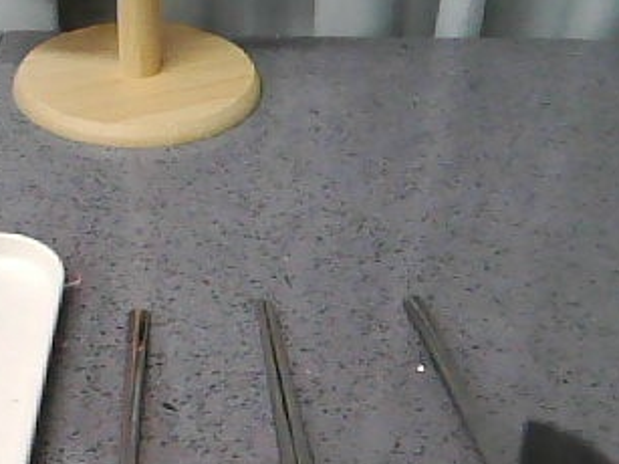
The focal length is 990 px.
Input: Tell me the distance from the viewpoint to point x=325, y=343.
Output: Looks like 422 millimetres.
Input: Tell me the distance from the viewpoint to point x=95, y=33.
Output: Looks like 639 millimetres.
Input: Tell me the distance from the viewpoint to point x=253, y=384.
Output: Looks like 398 millimetres.
